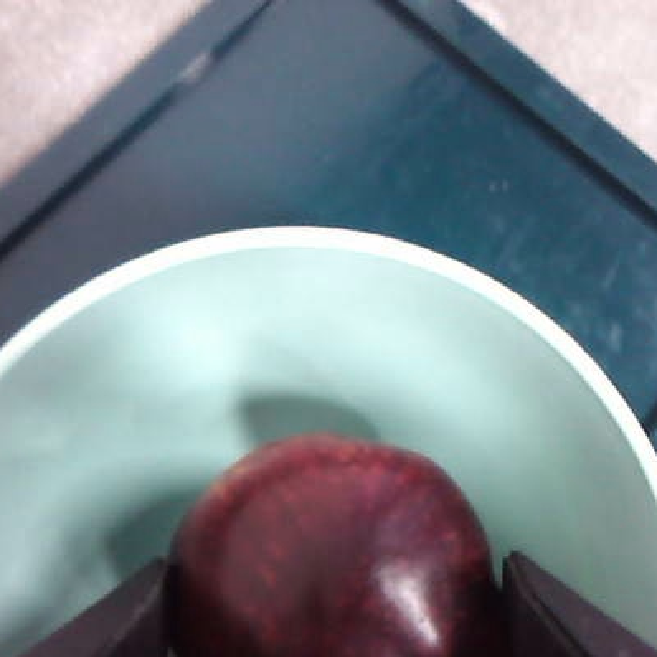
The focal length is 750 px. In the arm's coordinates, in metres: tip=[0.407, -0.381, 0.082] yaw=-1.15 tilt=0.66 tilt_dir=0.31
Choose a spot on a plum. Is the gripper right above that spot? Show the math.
Plum: at (337, 636)
Where the gripper would land: (347, 577)
Offset right in the picture ≈ -0.003 m
Offset up in the picture ≈ -0.009 m
Picture right, in the arm's axes = (cos(yaw), sin(yaw)) = (cos(-1.15), sin(-1.15)) = (0.408, -0.913)
Picture up, in the arm's axes = (-sin(yaw), cos(yaw)) = (0.913, 0.408)
Move = offset right · picture right + offset up · picture up = -0.003 · (0.408, -0.913) + (-0.009) · (0.913, 0.408) = (-0.009, -0.001) m
New position = tip + move = (0.407, -0.381) + (-0.009, -0.001) = (0.398, -0.382) m
Length of the move = √((-0.009)² + (-0.001)²) = 0.009 m
Lined up (within 0.02 m)? 0.009 < 0.02, so yes
